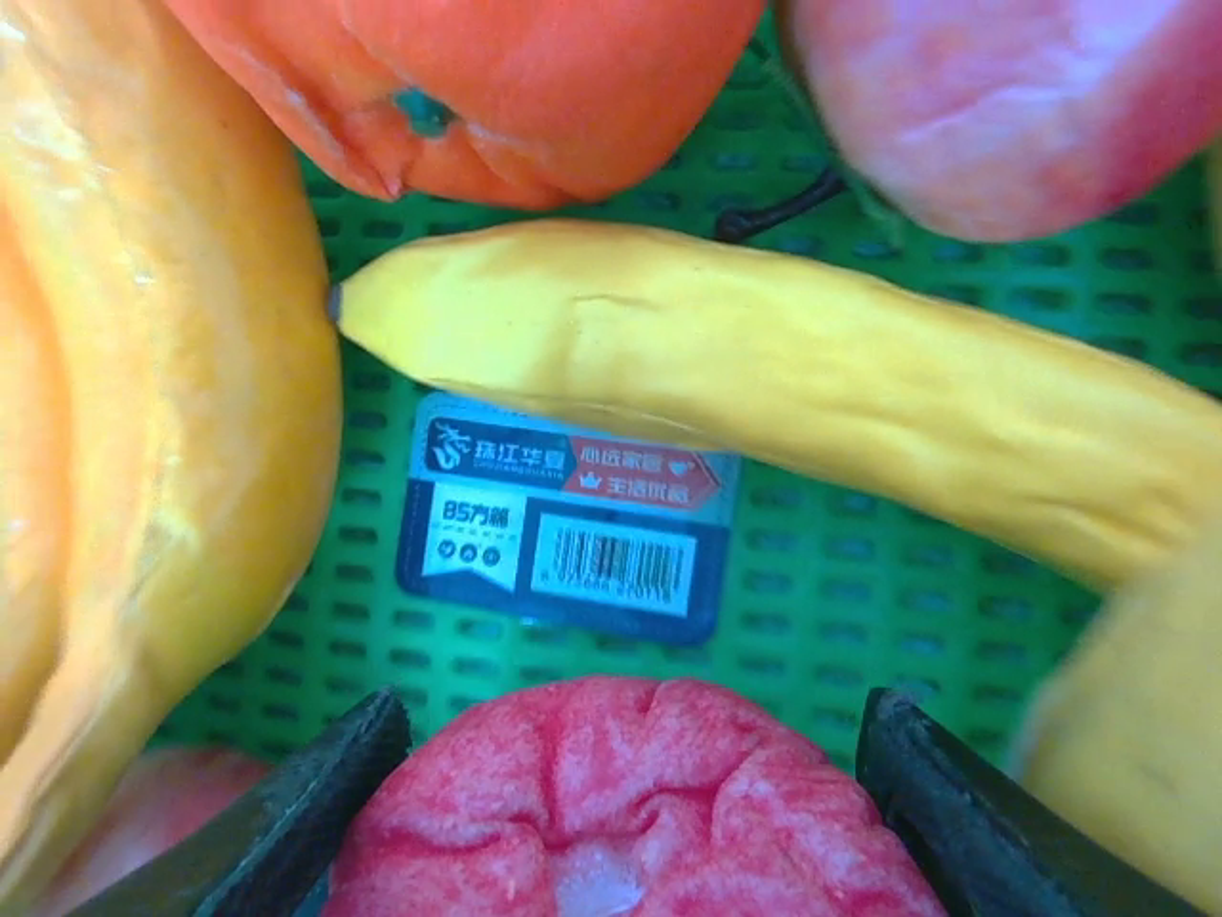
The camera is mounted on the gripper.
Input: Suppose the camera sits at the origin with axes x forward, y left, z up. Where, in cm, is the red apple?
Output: (6.7, -3.6, 3.3)
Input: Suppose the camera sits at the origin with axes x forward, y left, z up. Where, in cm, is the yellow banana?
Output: (8.4, -1.7, 0.8)
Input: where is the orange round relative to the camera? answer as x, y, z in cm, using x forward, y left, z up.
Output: (6.9, 0.9, 3.5)
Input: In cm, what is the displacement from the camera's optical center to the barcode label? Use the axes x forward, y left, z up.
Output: (12.2, 0.8, -0.9)
